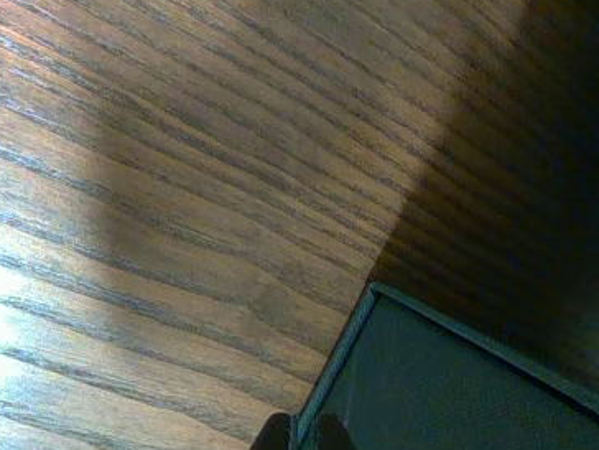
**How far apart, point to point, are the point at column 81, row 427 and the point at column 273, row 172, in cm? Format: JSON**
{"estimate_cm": 8.1}

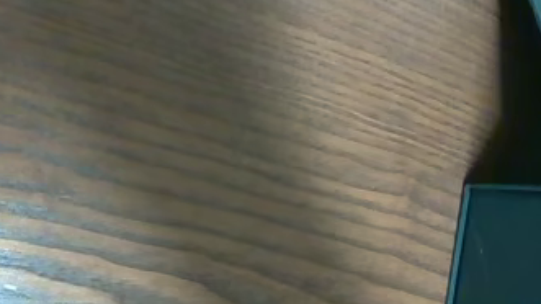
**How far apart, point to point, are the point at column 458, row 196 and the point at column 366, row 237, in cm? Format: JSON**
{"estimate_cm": 7.1}

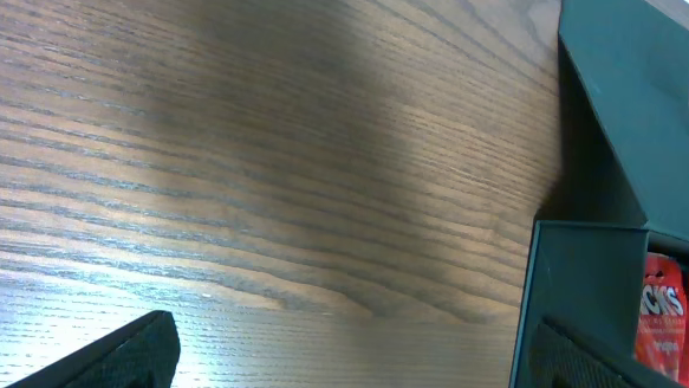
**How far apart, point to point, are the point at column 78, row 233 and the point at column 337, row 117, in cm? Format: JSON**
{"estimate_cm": 15.1}

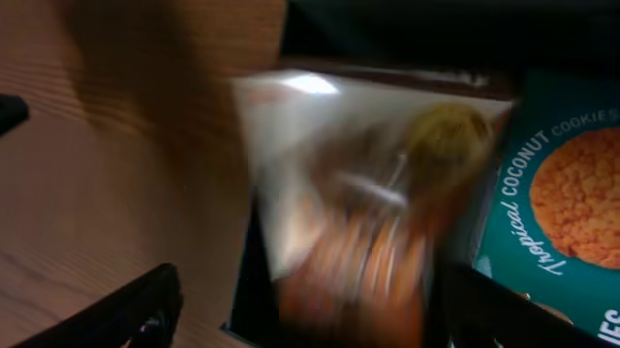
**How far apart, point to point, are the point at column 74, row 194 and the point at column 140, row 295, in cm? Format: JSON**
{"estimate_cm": 34.2}

